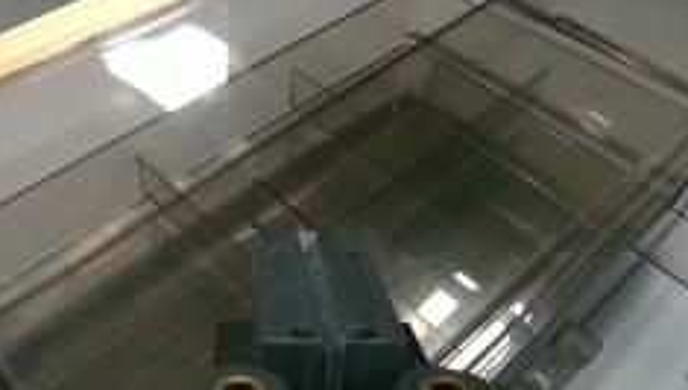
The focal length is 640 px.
**Can you estimate how far pixel (683, 353) is from pixel (235, 385) in inches?**
8.9in

**Out of pixel (162, 1) and pixel (674, 382), which one is the farther away?**
pixel (162, 1)

**please estimate depth for pixel (235, 385)
Answer in inches.**
2.8in

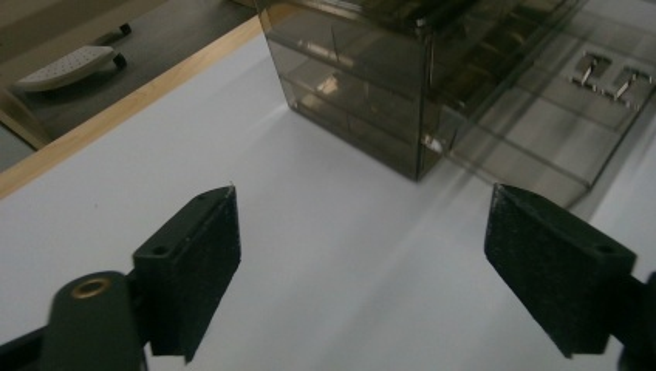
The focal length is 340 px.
**Can you estimate how far pixel (404, 204) is from pixel (441, 252) in inches?**
1.5in

**Out of pixel (143, 173) and pixel (404, 204), which one is the farther away?**
pixel (143, 173)

**please estimate depth for pixel (330, 260)
Answer in inches.**
8.0in

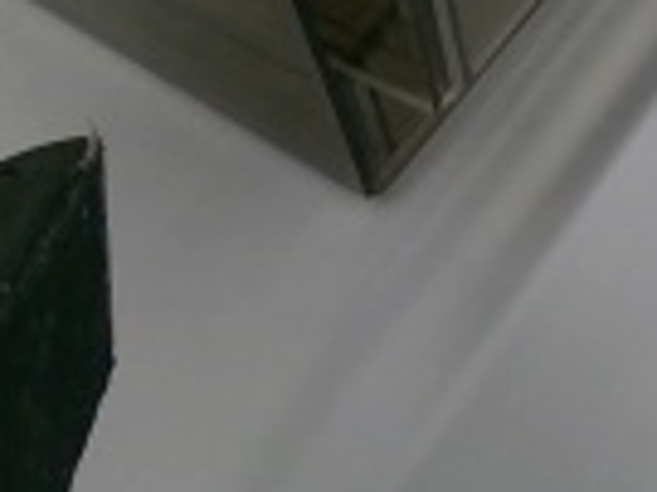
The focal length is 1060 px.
**Can you estimate how far pixel (240, 255) is from pixel (537, 221) in inches?**
2.1in

**please estimate depth for pixel (474, 421)
Answer in inches.**
6.8in

